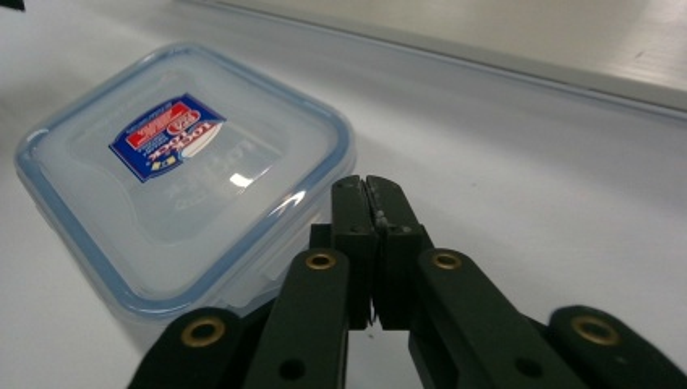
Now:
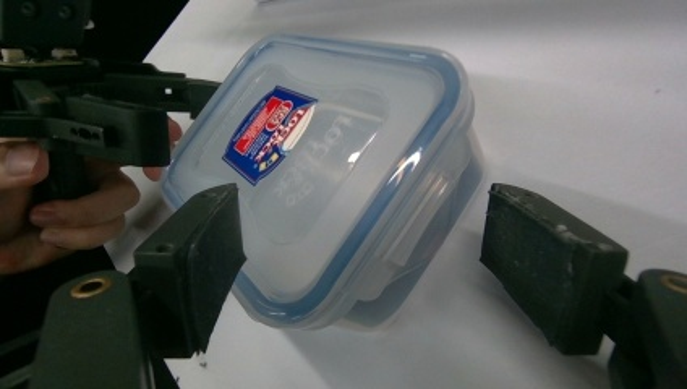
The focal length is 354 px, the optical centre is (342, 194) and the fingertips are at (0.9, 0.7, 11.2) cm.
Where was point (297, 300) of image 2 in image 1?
[168, 299]
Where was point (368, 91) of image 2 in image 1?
[274, 126]
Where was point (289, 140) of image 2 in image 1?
[190, 148]
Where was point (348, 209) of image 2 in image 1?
[235, 224]
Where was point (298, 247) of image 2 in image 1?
[179, 250]
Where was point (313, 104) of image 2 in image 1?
[221, 122]
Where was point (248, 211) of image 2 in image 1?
[131, 206]
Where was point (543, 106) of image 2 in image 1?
[404, 174]
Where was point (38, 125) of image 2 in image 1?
out of view
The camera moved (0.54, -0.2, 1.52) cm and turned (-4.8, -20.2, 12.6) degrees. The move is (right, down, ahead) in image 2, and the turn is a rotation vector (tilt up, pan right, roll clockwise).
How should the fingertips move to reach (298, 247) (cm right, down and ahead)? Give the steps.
Match in image 1: (179, 250)
Lens distortion: small, but the point shifts too little to triangulate reliably
Depth ≈ 10.0 cm
Right of the camera = (x − centre x) × depth / focal length = (298 − 342) × 10.0 / 354 = -1.2 cm
Down from the camera = (y − centre y) × depth / focal length = (247 − 194) × 10.0 / 354 = 1.5 cm
From the fingertips = (right, down, depth) − fingertips = (-1.2, 1.5, 10.0) − (0.9, 0.7, 11.2) = (-2.1, 0.8, -1.2) cm
Would the fingertips close on that exact spot? maybe
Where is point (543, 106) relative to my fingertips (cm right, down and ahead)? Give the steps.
Match in image 1: (404, 174)
Lens distortion: small
With the camera's turn undone = (404, 174) rotated by (4.8, 20.2, -12.6) degrees = (537, 109)
Shift in x = 537 − 543 = -6 px, too small to triangulate
Depth ≈ 12.8 cm
Right of the camera = (x − centre x) × depth / focal length = (543 − 342) × 12.8 / 354 = 7.3 cm
Down from the camera = (y − centre y) × depth / focal length = (106 − 194) × 12.8 / 354 = -3.2 cm
From the fingertips = (right, down, depth) − fingertips = (7.3, -3.2, 12.8) − (0.9, 0.7, 11.2) = (6.4, -3.9, 1.6) cm
Would the fingertips close on that exact spot? no
